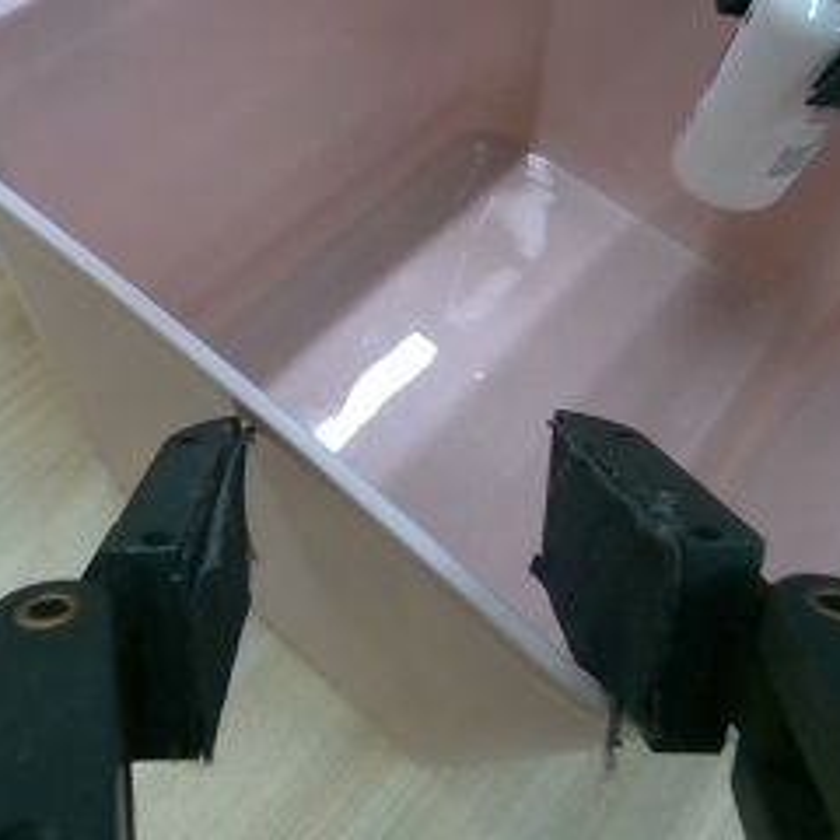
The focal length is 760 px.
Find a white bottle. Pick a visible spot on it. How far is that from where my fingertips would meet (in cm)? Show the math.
Where the fingertips would meet: pixel (408, 463), depth ≈ 11.2 cm
White bottle: pixel (754, 131), depth ≈ 17.6 cm
Forward = object depth - fingertip depth = 17.6 - 11.2 = 6.4 cm
Right of the fingertips ≈ 8.7 cm
Down from the fingertips ≈ -7.4 cm
Straight-line distance = √(forward² + right² + down²) = √(6.4² + 8.7² + (-7.4)²) = 13.1 cm
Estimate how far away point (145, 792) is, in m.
0.186
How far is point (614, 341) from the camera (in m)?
0.265
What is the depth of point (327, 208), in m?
0.263
